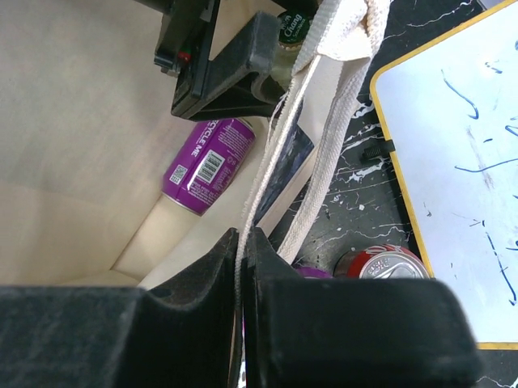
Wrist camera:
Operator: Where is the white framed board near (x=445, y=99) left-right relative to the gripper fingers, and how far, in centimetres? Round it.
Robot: Seen from the wrist camera, the white framed board near (x=445, y=99) is offset from the fingertips by 20 cm right.
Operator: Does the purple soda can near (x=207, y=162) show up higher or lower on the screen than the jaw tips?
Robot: The purple soda can near (x=207, y=162) is higher in the shot.
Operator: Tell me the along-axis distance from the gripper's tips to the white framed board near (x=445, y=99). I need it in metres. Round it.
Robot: Measured along the approach axis, the fingertips are short of the white framed board near (x=445, y=99) by 0.19 m.
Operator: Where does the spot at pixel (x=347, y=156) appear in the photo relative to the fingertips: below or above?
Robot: In the photo, the spot at pixel (x=347, y=156) is above the fingertips.
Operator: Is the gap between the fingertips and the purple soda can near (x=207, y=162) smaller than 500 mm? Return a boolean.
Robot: True
